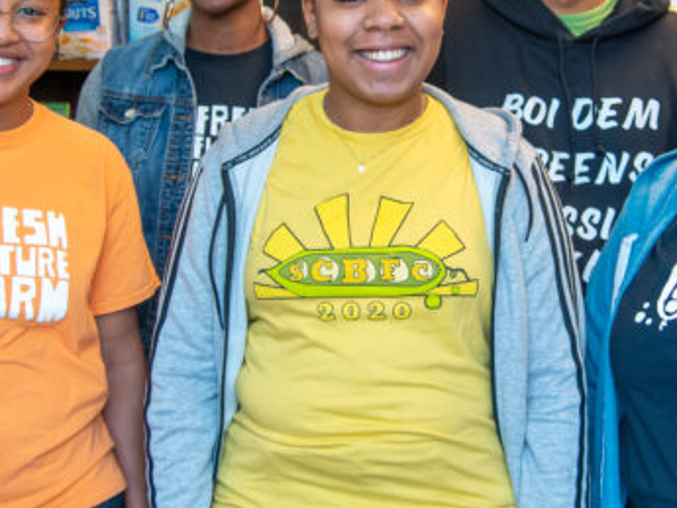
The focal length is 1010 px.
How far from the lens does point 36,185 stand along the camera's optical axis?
138 cm

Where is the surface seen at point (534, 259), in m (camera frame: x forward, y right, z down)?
(1.30, 0.25, 0.01)

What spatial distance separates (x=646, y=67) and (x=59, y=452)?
1.14 m

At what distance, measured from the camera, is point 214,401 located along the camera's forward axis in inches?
54.4

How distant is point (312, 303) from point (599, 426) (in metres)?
0.42

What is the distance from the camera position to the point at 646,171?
4.61 feet

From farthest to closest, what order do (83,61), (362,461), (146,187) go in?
(83,61)
(146,187)
(362,461)

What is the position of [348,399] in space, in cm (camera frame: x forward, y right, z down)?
(125, 1, 18)

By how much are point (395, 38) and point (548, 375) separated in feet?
1.58

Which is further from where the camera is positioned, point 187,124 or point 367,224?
point 187,124

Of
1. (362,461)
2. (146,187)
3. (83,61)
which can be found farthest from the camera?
(83,61)

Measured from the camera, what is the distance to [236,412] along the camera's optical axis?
1.36 m

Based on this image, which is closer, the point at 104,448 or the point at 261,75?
the point at 104,448

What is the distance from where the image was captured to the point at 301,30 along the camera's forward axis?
10.4 feet

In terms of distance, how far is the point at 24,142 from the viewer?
1405 millimetres

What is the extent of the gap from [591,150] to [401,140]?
1.77 ft

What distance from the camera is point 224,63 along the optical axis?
6.38 feet

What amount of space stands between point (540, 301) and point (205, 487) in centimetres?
50

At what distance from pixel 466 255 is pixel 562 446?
27 centimetres

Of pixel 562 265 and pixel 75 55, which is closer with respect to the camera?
pixel 562 265

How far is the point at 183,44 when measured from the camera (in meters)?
1.96

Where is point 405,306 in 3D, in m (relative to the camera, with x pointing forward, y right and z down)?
(1.26, 0.08, 0.06)

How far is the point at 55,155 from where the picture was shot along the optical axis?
1.42 meters
